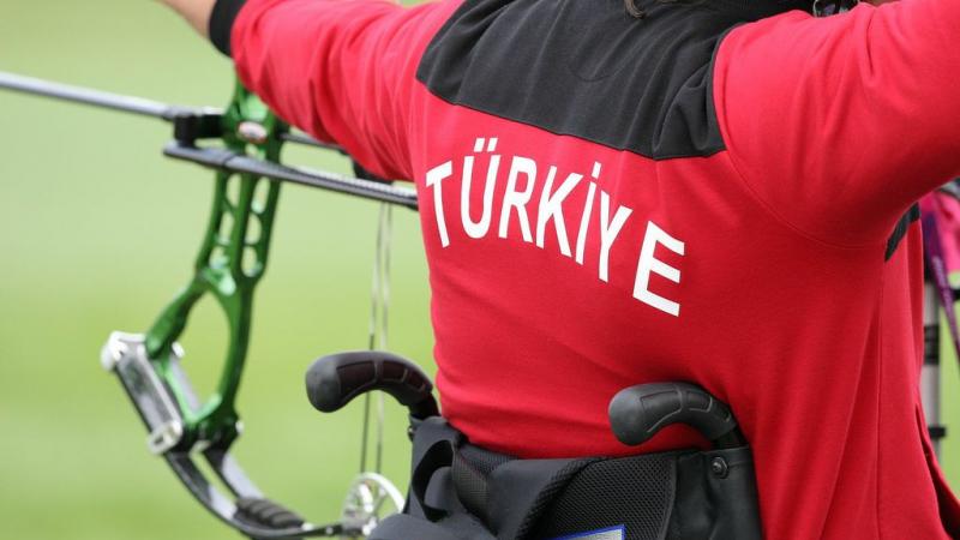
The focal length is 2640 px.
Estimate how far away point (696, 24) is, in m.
1.814
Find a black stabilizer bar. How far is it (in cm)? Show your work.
Location: (293, 173)
Edge pixels: (163, 149), (415, 199)
Size in pixels = √((415 − 163)² + (199 − 149)²) = 257 px
True size ≈ 27.0 cm
Depth = focal length × true size / size in pixels = 2640 × 27.0 / 257 = 277.4 cm
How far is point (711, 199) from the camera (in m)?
1.753
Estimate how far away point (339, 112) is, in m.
2.258
